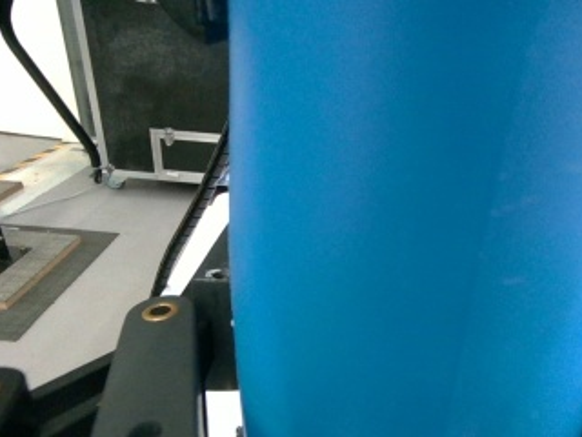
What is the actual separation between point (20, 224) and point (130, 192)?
1.528 feet

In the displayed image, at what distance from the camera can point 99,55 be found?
170.5 cm

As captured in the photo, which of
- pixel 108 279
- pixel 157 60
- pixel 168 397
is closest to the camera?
pixel 168 397

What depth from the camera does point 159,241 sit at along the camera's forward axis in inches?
64.81

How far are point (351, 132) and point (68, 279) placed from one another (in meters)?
1.593

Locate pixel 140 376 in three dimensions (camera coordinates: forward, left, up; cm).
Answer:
(6.5, 2.4, -2.5)

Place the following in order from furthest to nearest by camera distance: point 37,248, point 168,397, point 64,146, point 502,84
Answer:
point 64,146 > point 37,248 > point 168,397 > point 502,84

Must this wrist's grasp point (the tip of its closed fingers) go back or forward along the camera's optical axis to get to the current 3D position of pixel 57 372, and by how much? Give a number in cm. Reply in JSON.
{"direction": "forward", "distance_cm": 97.2}

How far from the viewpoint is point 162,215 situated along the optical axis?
5.975 feet

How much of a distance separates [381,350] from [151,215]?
187.8cm

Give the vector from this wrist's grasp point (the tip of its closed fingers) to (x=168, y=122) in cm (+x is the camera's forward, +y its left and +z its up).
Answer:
(167.6, 55.5, 43.0)

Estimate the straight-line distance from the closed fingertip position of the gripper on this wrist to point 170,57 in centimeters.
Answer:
174.6

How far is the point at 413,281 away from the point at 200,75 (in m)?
1.755

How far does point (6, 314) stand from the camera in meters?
1.264

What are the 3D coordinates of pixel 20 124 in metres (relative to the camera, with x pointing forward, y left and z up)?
(2.697, 1.748, 0.609)

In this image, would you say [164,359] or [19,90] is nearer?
[164,359]

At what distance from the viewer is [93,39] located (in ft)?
5.504

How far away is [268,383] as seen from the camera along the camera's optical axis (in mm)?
63

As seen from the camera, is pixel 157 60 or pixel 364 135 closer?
pixel 364 135

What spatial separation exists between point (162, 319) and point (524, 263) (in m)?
0.067

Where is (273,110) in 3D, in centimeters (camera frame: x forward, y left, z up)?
(5.0, 0.2, 1.4)

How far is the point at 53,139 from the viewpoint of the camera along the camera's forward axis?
268.6 cm

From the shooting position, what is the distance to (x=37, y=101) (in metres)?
2.579

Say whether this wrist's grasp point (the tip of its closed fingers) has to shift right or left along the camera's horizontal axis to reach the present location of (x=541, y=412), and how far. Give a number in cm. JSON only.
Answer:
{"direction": "right", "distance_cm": 1.7}

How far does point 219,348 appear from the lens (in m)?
0.091

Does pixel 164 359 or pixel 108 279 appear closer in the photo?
pixel 164 359

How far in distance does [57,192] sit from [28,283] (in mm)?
772
